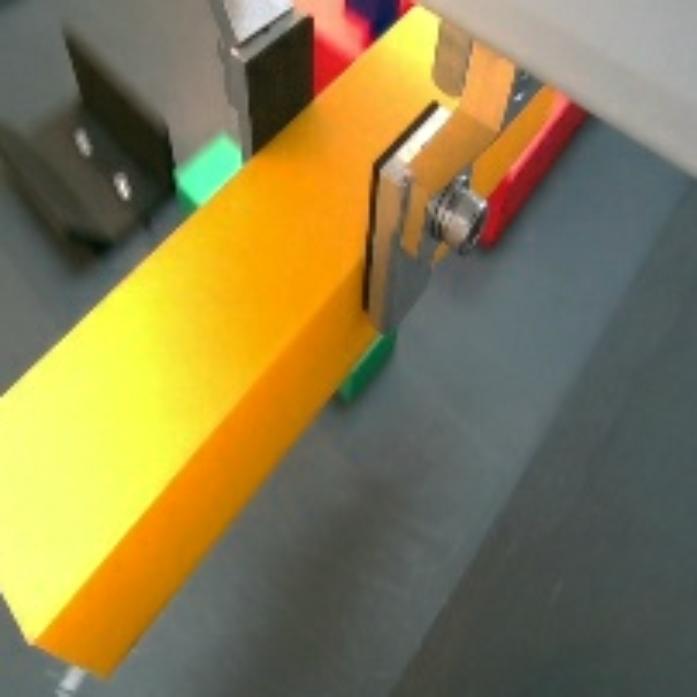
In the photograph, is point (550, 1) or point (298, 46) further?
point (298, 46)

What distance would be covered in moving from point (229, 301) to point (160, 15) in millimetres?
434

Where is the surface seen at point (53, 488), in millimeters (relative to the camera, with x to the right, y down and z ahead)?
(-64, 23, 112)

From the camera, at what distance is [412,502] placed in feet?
1.001

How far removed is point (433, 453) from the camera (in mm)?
318

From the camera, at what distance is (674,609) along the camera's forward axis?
0.211m

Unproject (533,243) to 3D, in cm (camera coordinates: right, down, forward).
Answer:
(13.0, -5.6, 39.4)

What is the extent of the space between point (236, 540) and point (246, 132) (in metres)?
0.183

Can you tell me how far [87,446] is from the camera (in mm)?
116

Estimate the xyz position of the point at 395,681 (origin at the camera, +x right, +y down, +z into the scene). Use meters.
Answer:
(0.023, 0.123, 0.265)

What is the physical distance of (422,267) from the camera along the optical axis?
0.480ft

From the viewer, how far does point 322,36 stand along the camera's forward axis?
1.289ft

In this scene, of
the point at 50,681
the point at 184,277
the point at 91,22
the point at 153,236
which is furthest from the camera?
the point at 91,22

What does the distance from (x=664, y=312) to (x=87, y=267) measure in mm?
369

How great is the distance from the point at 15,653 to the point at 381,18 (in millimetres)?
379

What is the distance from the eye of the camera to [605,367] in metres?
0.335

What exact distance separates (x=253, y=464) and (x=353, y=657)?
0.159 meters

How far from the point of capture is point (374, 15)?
0.391 meters

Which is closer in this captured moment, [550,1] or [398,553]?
[550,1]

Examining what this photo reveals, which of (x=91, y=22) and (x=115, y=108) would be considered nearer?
(x=115, y=108)

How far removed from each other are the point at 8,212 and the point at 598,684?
0.413 metres

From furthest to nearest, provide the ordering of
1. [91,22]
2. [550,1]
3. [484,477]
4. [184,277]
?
[91,22] → [484,477] → [184,277] → [550,1]

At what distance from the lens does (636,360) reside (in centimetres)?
32.2
